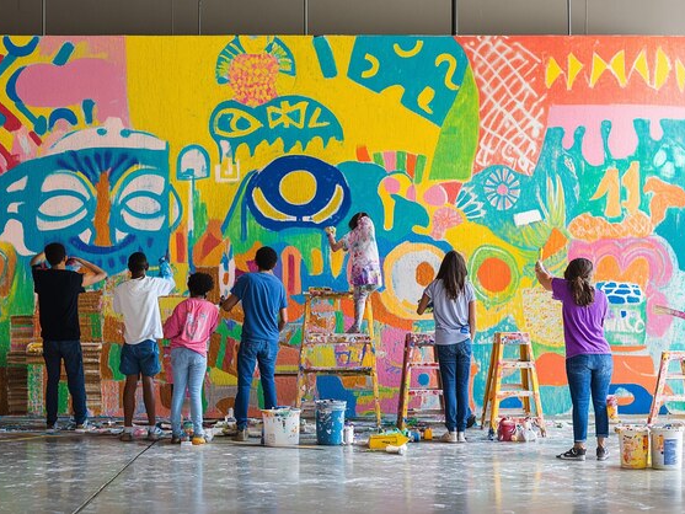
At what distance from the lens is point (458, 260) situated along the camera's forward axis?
30.4ft

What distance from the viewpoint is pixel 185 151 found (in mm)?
11140

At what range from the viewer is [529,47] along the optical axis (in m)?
11.2

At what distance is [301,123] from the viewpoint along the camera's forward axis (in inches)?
439

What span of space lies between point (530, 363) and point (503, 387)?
685 millimetres

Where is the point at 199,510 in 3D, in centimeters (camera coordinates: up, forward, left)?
(-147, 619, 83)

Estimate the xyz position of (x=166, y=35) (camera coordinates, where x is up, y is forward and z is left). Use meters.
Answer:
(2.41, 11.57, 1.91)

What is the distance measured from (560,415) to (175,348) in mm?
4292

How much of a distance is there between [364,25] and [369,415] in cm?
421

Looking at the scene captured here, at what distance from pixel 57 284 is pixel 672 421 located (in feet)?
20.0

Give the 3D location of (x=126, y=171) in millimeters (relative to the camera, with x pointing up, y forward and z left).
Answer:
(893, 11134, 2260)

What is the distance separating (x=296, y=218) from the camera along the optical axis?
11.1 m

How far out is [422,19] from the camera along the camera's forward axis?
1164 cm

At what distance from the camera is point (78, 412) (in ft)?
32.6

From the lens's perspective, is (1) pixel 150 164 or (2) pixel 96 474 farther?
(1) pixel 150 164

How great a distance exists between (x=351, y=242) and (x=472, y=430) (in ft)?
7.05

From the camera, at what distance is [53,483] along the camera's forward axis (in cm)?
707

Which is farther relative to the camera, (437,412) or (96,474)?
(437,412)

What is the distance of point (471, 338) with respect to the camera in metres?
9.30

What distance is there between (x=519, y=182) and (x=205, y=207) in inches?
130
